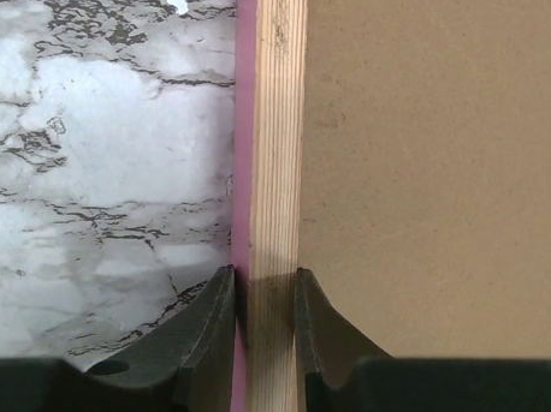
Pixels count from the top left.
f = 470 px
Which has the lower depth value, the point at x=190, y=311 or the point at x=271, y=28?
A) the point at x=190, y=311
B) the point at x=271, y=28
-> A
What depth does the camera see the point at x=203, y=197 at?
A) 4.0in
B) 5.9in
-> B
Camera-to-point at x=53, y=145 range?
A) 7.9in
B) 5.2in
C) 3.5in
D) 2.3in
-> B
Estimate how far from the lens the point at x=491, y=245 is.
A) 7.2in
B) 4.1in
-> A
camera to the point at x=286, y=314 distance pls
A) 3.3in
B) 5.6in
-> B
the depth at the point at x=100, y=216?
A) 5.5in
B) 3.4in
-> A
